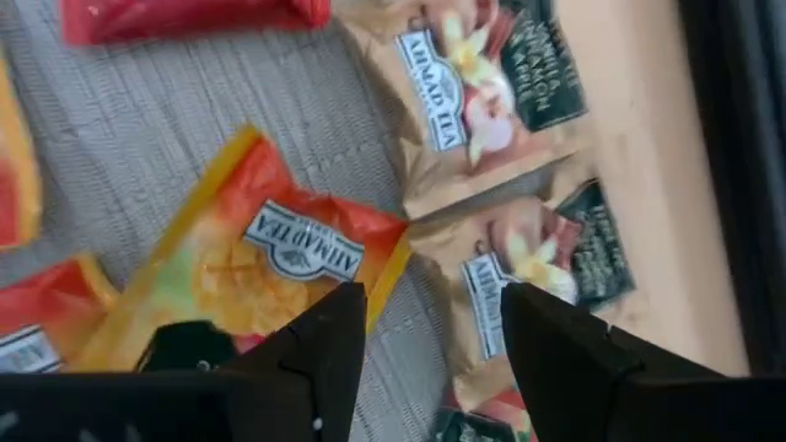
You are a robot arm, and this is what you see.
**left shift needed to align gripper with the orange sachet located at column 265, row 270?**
Yes

